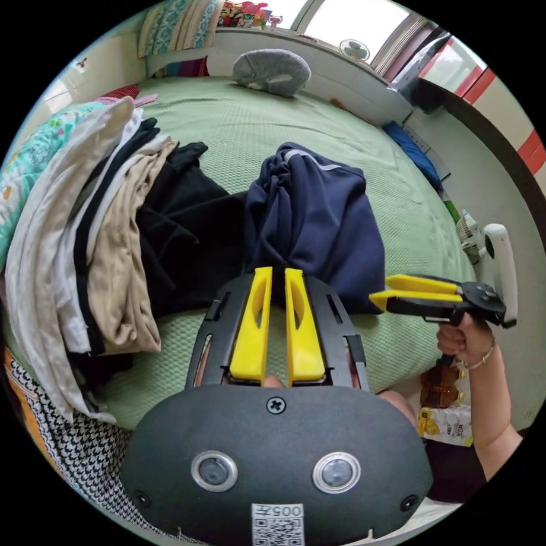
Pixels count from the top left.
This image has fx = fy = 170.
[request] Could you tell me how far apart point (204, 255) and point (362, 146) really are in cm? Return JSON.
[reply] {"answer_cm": 83.3}
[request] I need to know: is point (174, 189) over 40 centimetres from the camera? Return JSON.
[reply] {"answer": false}
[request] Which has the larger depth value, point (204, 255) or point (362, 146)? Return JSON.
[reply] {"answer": "point (362, 146)"}
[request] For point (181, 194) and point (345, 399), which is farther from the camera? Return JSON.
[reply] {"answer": "point (181, 194)"}
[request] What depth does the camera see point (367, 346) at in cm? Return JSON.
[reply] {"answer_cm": 23.5}
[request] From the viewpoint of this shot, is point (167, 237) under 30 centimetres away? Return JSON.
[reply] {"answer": true}
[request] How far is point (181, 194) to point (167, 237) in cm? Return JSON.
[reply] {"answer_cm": 7.9}
